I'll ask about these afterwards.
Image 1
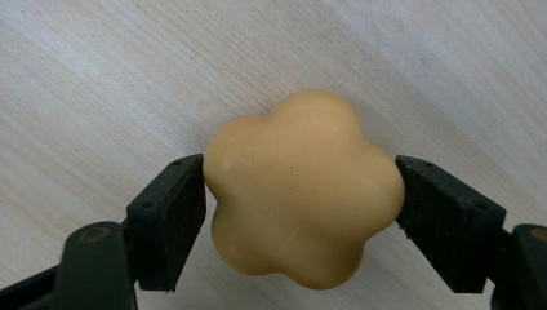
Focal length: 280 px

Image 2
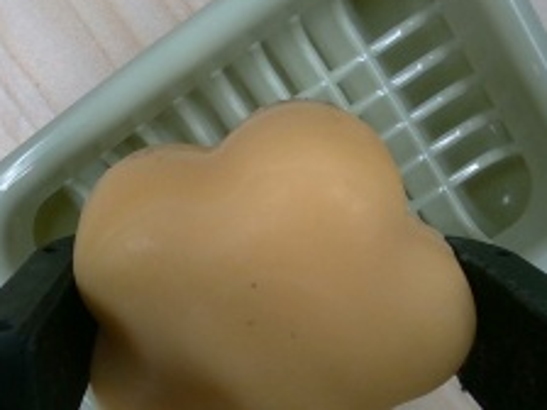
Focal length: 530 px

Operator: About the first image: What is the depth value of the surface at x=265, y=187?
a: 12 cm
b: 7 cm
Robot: b
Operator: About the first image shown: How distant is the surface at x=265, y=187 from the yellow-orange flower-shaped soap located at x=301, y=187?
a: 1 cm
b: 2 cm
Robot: a
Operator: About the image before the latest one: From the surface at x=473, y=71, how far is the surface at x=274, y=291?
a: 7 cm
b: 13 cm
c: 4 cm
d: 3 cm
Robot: b
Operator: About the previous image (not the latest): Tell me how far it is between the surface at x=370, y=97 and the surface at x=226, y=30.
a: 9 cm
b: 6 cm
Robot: b
